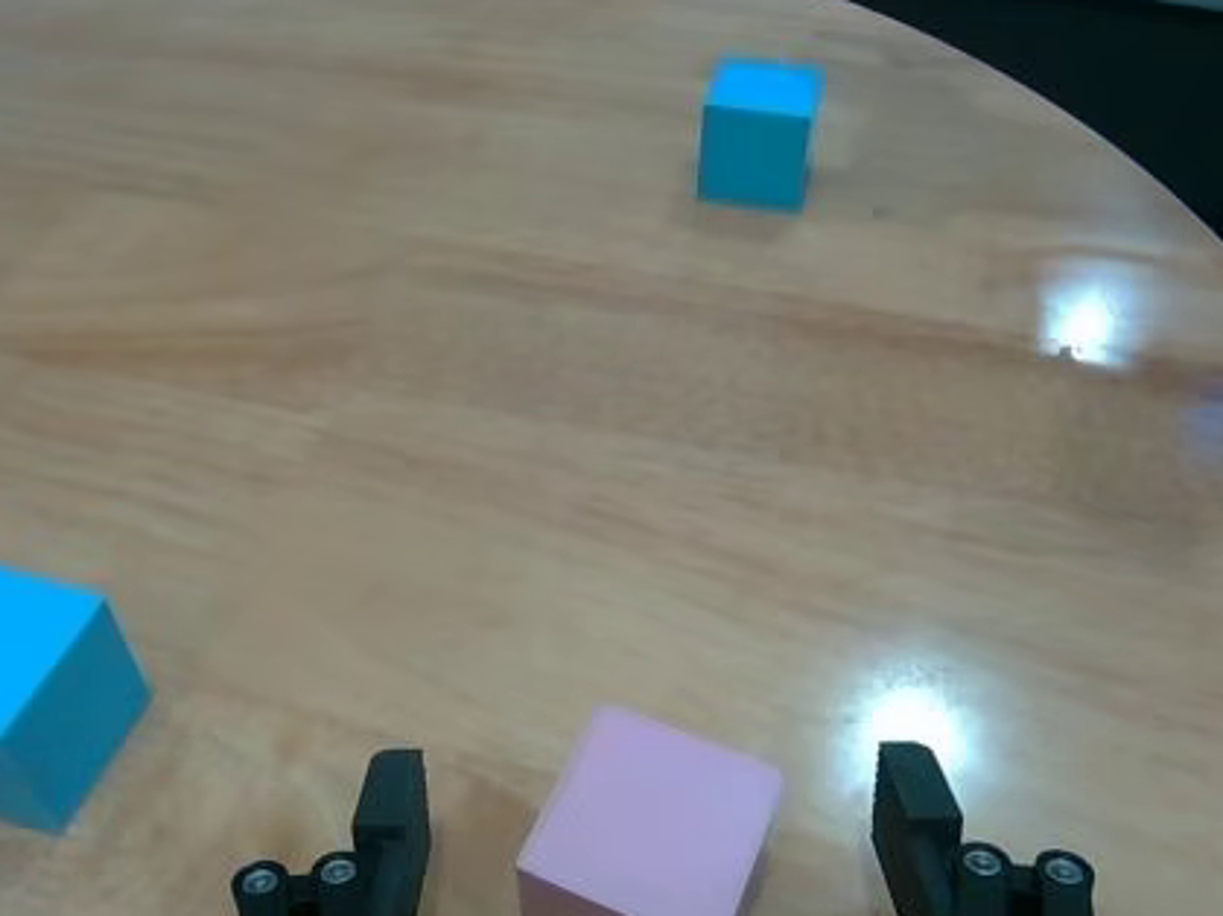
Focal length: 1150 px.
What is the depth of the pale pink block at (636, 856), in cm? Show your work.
Real span: about 3.1 cm
Edges: (538, 819), (748, 899)
Span in the image = sqrt((748 - 538)^2 + (899 - 819)^2) = 225 px
Depth = focal length * real span / span in the image = 1150 * 3.1 / 225 = 15.8 cm
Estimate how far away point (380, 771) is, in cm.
17.0
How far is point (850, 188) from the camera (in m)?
0.338
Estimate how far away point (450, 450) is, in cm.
26.0
